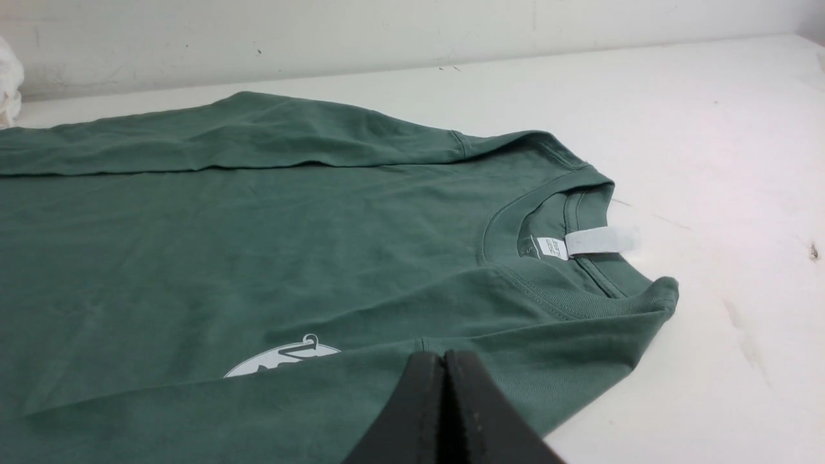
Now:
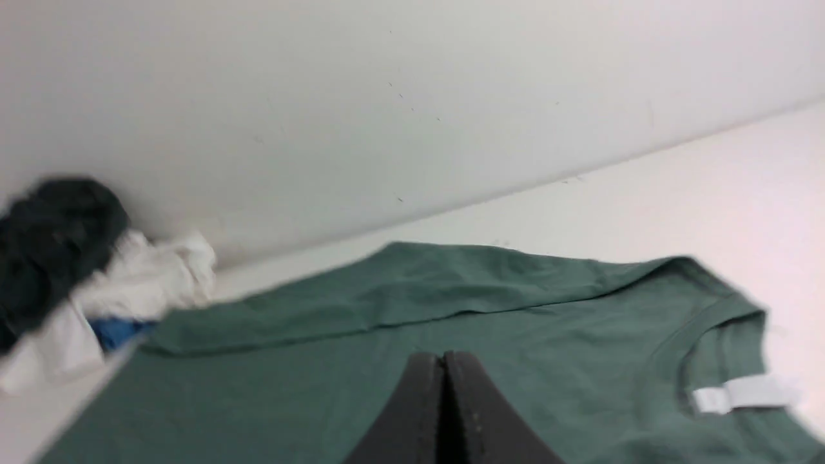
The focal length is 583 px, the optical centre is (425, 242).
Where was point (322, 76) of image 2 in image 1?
out of view
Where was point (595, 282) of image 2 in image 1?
[453, 148]
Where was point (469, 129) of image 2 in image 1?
out of view
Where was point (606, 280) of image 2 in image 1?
[464, 147]
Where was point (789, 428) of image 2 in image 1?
[621, 273]
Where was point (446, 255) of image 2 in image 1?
[302, 109]
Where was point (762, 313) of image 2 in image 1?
[609, 184]
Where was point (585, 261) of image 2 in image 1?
[447, 131]
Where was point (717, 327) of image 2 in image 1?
[564, 193]
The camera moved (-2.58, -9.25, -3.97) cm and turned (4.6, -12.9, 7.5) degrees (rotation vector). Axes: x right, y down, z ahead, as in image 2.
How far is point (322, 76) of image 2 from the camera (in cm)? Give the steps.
Match in image 1: out of view, so can't triangulate
Estimated depth ≈ 74.8 cm
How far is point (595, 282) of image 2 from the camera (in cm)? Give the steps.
Match in image 1: (453, 148)
Lens distortion: small
With the camera's turn undone = (453, 148) rotated by (-4.6, 12.9, -7.5) degrees = (577, 181)
Parallax in y = 181 - 282 = -101 px
Pixels from centre = 181 - 242 = -61 px
Depth = (focal length * move down - pixels from centre * move ahead) / parallax = (583 * (-9.25) - (-61) * (-3.97)) / (-101) = (-5392.75 - 242.17) / (-101) = -5634.92 / (-101) = 55.8 cm
